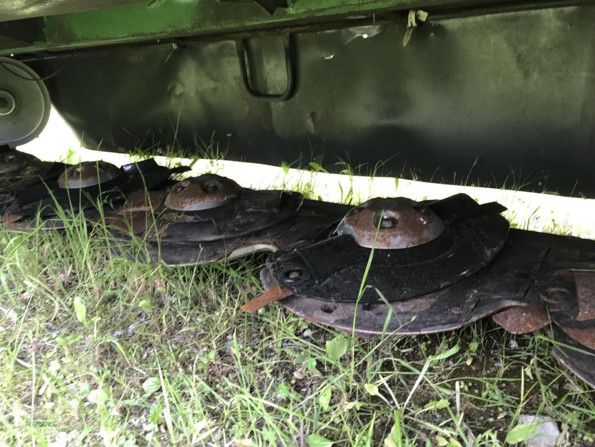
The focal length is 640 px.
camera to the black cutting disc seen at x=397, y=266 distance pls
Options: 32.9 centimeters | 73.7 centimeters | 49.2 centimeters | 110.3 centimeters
110.3 centimeters
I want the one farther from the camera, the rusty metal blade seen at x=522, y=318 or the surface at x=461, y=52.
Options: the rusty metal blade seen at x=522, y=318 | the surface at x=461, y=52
the surface at x=461, y=52
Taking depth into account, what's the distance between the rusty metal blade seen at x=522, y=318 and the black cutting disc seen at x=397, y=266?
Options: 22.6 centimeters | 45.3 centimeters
22.6 centimeters
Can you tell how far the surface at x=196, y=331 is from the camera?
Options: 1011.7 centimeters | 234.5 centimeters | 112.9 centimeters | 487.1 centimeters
112.9 centimeters
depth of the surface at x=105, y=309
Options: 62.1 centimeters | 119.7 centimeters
119.7 centimeters
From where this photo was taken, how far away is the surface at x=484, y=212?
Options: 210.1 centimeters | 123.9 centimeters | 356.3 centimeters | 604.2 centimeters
123.9 centimeters
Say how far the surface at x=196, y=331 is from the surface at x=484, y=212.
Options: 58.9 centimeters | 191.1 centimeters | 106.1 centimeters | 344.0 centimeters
58.9 centimeters
